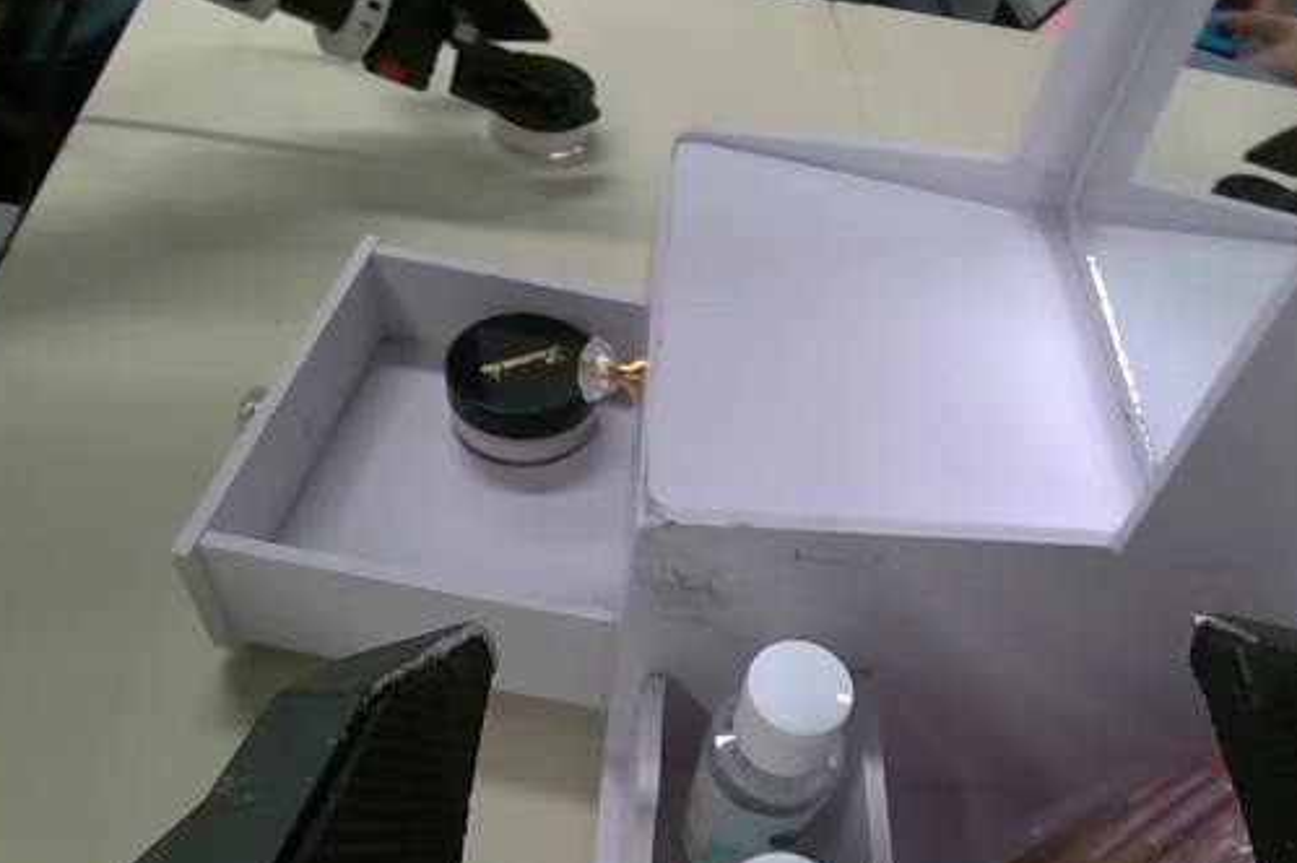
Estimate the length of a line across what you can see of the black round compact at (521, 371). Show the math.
Real size ≈ 5.6 cm
Edges: (521, 315), (521, 463)
Size in the image = 463 − 315 = 148 px
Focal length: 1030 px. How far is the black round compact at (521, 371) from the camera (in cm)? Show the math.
Depth = focal length × real size / size in the image = 1030 × 5.6 / 148 = 39.0 cm
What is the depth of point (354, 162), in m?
0.48
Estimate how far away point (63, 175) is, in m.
0.44
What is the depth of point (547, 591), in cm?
34.0
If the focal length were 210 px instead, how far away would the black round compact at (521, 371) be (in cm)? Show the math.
Depth = focal length × real size / size in the image = 210 × 5.6 / 148 = 7.9 cm
